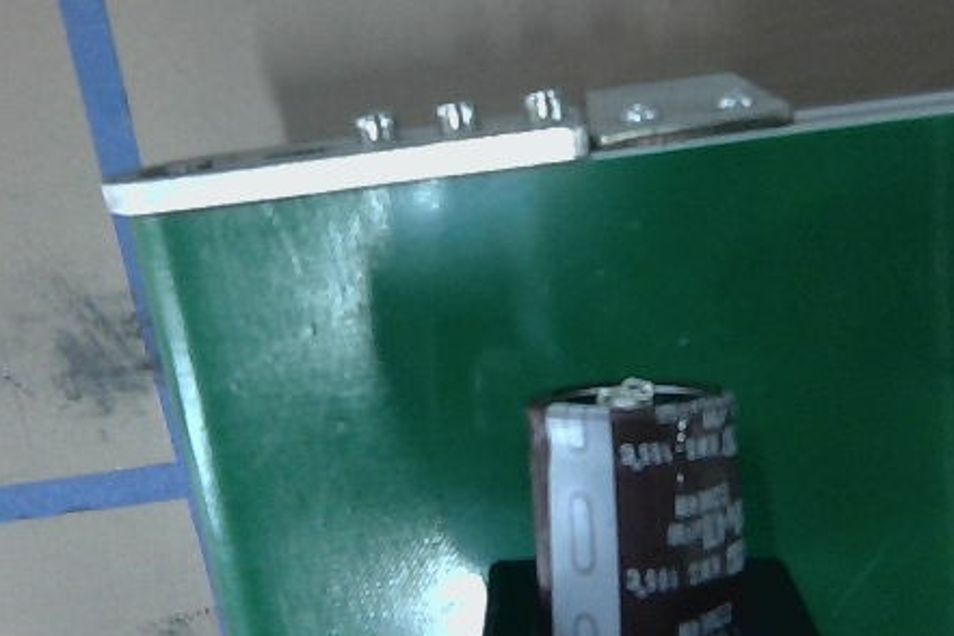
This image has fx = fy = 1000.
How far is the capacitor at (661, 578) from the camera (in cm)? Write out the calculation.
Real span ≈ 2.8 cm
Edge pixels: (540, 586), (743, 574)
Apparent span = √((743 - 540)² + (586 - 574)²) = 203 px
Depth = focal length · real span / apparent span = 1000 · 2.8 / 203 = 13.8 cm
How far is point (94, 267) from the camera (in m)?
0.242
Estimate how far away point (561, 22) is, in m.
0.226
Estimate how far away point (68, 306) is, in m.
0.245
